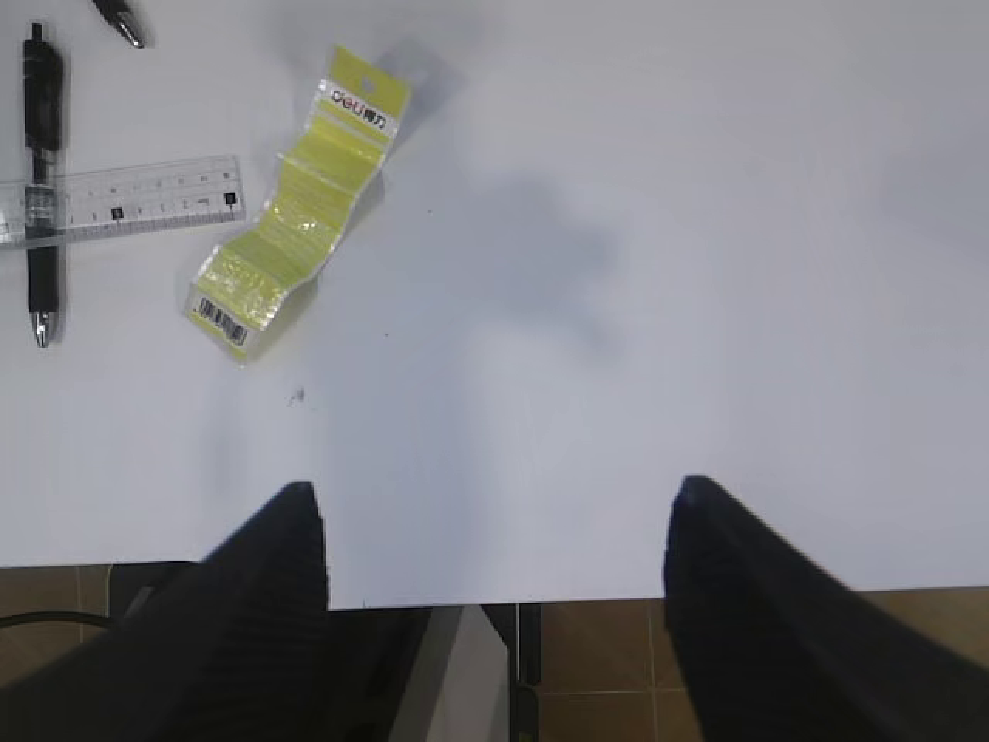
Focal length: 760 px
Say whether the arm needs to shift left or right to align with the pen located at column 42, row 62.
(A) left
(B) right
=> A
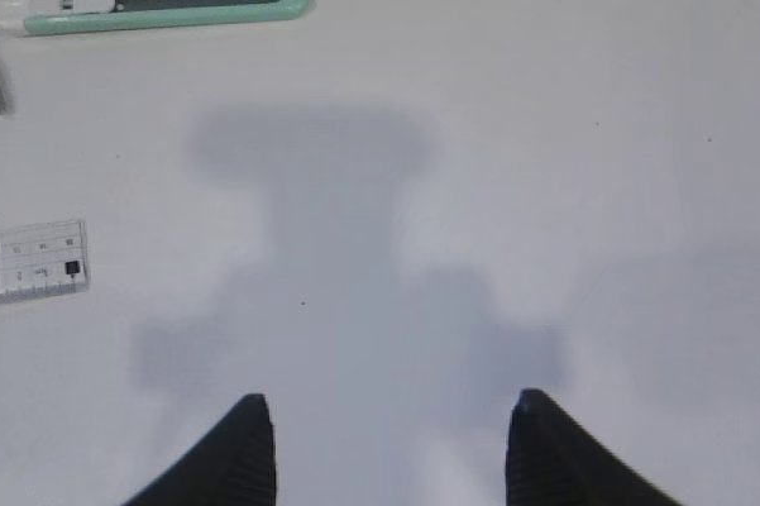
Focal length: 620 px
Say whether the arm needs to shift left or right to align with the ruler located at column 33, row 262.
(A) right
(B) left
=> B
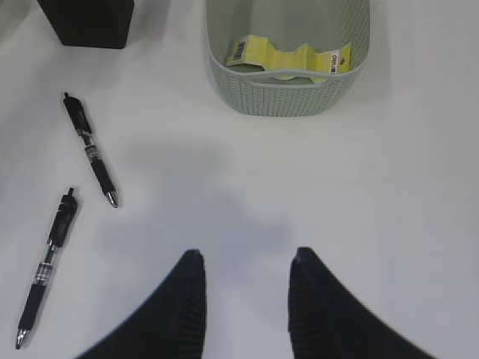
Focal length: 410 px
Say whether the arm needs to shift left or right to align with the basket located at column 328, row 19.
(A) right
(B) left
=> A
